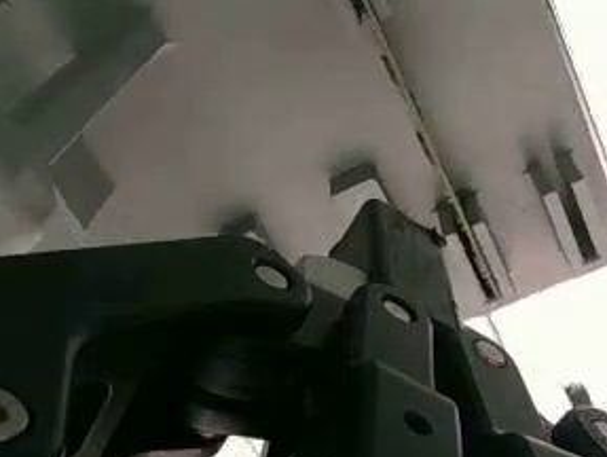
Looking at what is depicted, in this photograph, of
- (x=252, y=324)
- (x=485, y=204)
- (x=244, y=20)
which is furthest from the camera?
(x=485, y=204)

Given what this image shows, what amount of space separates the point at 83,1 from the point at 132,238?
3.37 inches

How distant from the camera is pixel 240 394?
0.113 m

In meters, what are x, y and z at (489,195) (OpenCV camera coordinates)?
(0.067, -0.012, 0.302)

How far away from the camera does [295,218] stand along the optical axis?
31.0cm

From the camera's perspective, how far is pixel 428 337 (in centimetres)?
12.1

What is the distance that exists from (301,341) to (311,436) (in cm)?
1.5

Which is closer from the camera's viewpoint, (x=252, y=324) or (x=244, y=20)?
(x=252, y=324)

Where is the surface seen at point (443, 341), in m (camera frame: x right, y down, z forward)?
(0.022, 0.018, 0.131)

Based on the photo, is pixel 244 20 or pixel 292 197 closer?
pixel 244 20

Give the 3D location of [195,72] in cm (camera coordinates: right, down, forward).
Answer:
(-3.6, -5.2, 28.9)

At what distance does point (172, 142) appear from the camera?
30.0cm

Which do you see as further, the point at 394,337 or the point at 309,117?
the point at 309,117

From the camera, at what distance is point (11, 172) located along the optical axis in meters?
0.164

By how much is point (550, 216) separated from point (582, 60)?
0.054 metres

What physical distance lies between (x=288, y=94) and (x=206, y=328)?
19.2cm

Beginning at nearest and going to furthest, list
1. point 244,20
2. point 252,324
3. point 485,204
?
point 252,324 → point 244,20 → point 485,204

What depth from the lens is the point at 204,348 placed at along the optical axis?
0.109 m

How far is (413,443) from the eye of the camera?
89 millimetres

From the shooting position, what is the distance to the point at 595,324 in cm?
33.2

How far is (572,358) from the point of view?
0.340 meters

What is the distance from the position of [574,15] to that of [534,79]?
0.079 feet

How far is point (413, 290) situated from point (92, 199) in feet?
0.569
